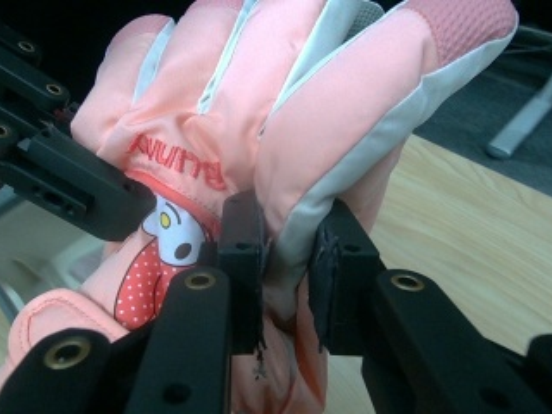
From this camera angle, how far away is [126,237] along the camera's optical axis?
97 mm

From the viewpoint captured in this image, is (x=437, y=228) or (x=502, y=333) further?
(x=437, y=228)

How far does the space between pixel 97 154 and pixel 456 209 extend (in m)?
0.382

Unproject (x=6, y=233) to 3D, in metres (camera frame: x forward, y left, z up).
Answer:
(0.303, 0.233, -0.023)

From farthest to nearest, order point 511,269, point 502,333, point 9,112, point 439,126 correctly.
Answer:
point 439,126 → point 511,269 → point 502,333 → point 9,112

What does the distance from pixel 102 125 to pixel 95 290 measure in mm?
42

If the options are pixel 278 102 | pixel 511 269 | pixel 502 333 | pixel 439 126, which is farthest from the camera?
pixel 439 126

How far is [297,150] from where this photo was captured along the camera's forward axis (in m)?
0.085

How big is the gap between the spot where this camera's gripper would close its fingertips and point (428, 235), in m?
0.305

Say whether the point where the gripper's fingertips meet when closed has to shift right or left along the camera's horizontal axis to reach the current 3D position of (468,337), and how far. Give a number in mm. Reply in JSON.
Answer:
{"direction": "right", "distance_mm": 30}

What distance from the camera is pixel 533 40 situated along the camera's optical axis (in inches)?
62.64

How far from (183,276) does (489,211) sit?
0.400m

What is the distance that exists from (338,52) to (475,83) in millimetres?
1708

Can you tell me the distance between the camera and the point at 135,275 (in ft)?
0.293

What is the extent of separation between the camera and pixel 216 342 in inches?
2.15

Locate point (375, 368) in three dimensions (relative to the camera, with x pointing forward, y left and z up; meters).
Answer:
(0.073, -0.019, -0.031)

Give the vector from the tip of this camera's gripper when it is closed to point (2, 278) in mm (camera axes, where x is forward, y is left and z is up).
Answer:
(169, 218, -51)

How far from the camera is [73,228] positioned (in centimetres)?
36.1

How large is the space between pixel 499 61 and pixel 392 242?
1.627m

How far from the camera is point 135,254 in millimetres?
92

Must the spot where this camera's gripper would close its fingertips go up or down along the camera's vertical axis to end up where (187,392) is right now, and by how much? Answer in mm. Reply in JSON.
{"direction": "down", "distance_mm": 17}

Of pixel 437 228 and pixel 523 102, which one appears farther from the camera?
pixel 523 102

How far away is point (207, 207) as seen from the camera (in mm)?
95

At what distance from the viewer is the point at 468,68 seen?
80mm

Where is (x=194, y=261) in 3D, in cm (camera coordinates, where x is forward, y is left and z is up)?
(9.2, 2.0, -1.3)

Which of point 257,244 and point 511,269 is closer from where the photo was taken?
point 257,244

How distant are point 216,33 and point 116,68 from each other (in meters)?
0.028
